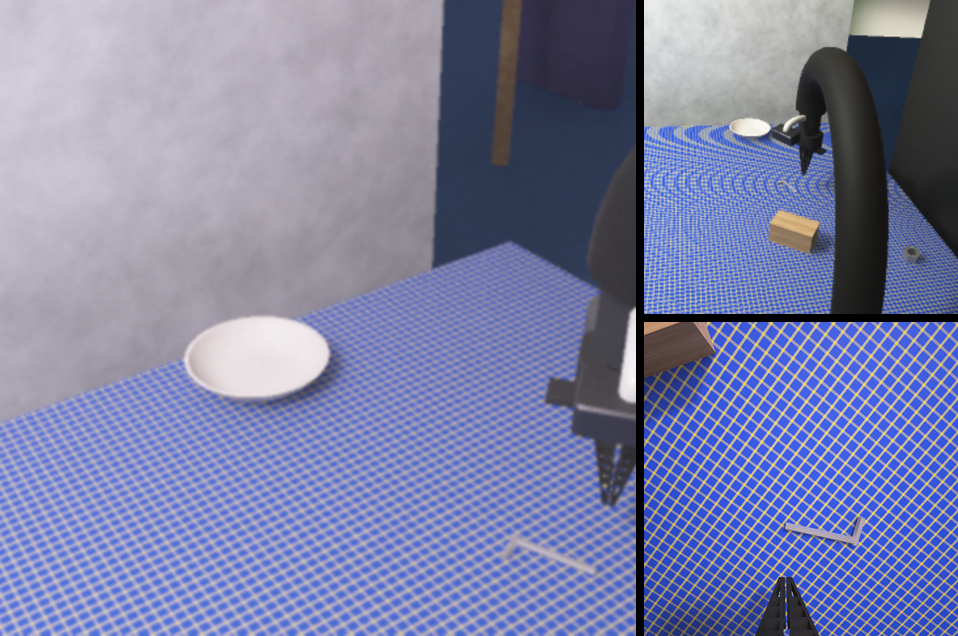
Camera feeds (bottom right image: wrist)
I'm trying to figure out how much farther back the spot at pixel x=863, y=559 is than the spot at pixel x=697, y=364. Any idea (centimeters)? Roughly 3.7 cm farther from the camera.
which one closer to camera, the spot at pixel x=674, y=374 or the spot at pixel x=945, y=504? Closer: the spot at pixel x=674, y=374
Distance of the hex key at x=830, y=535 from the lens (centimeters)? Roughly 17.9 cm.
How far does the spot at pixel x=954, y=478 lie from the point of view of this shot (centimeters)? 18.6 cm from the camera.
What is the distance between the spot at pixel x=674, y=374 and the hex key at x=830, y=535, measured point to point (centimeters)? Just about 16.6 cm.
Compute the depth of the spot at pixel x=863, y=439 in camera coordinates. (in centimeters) 17.4 cm.
